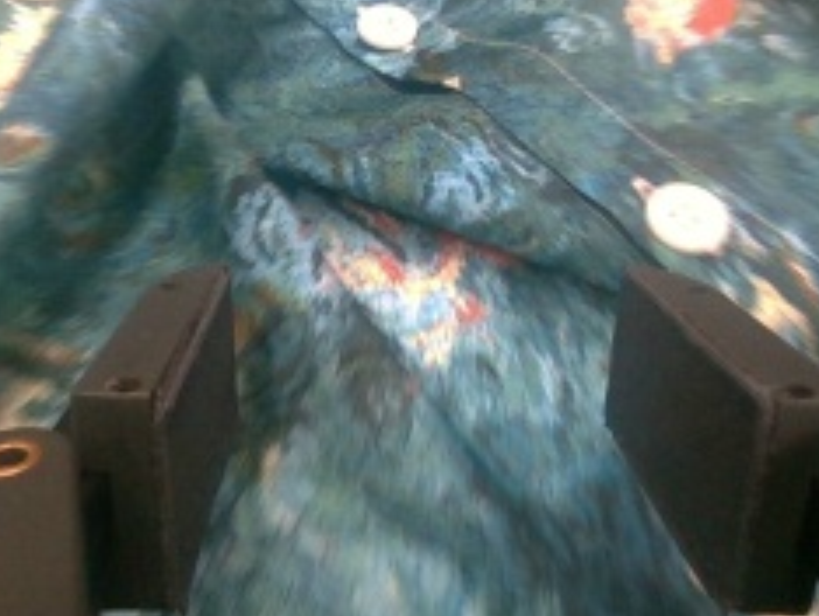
| true width of the white button at (687, 222) | 15 millimeters |
